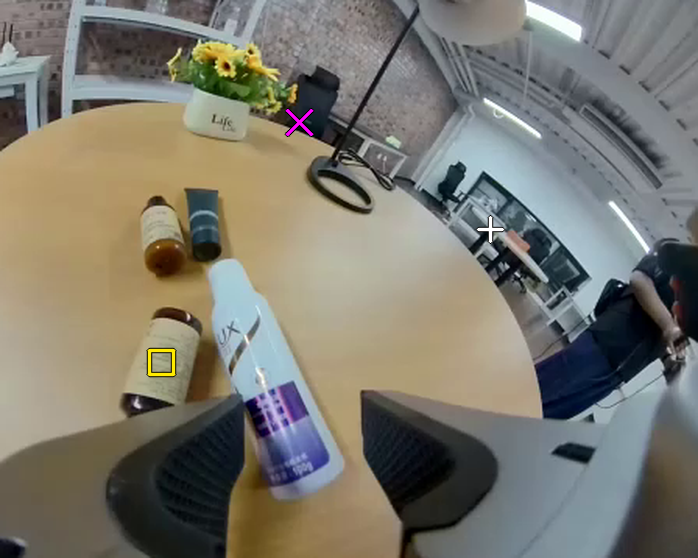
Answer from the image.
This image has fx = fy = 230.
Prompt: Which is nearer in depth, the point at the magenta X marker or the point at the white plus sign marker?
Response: The point at the magenta X marker.

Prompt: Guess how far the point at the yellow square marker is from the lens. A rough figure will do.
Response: 9 cm.

